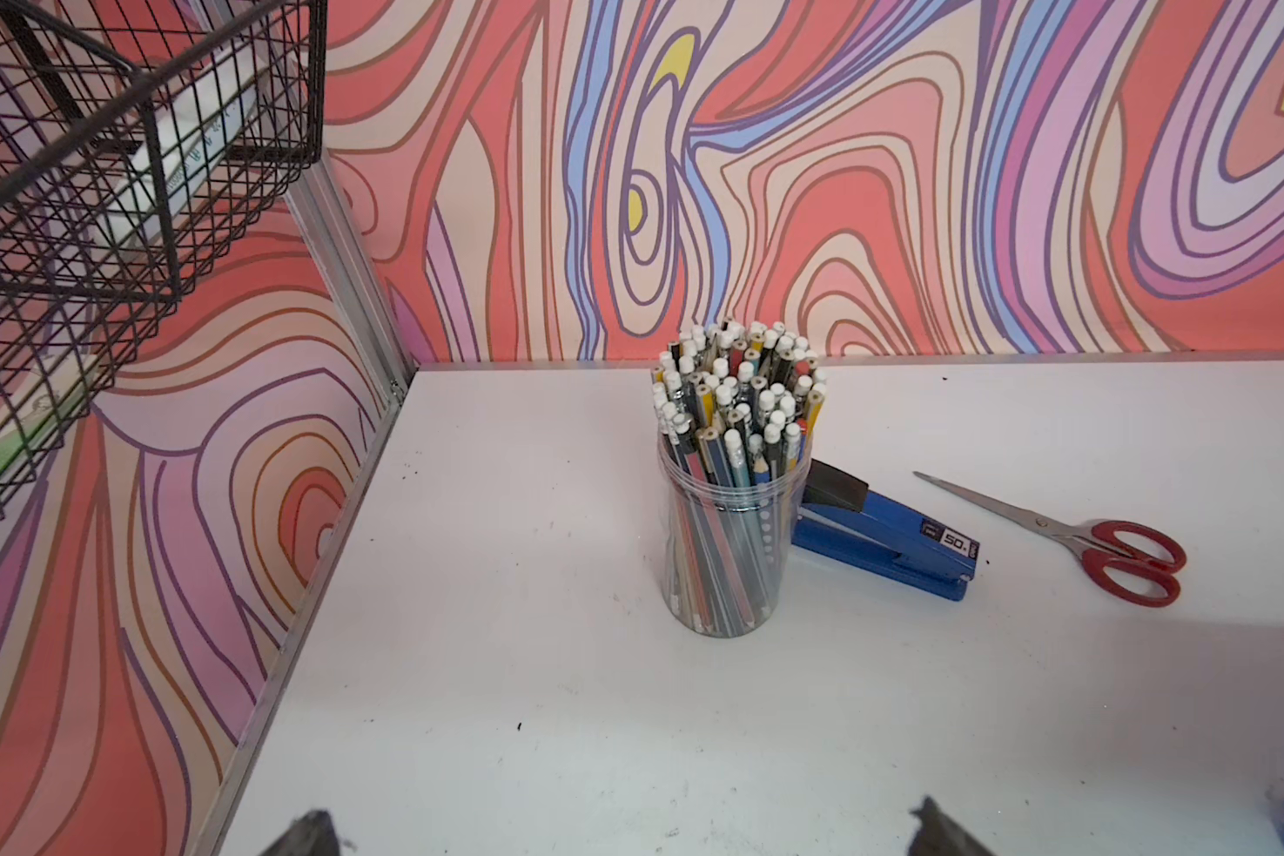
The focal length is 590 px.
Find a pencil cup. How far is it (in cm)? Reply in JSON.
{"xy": [726, 524], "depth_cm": 31.9}
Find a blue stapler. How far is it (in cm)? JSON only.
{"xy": [853, 528], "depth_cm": 40.9}
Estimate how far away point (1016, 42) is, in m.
0.409
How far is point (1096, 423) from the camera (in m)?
0.499
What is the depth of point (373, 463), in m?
0.561
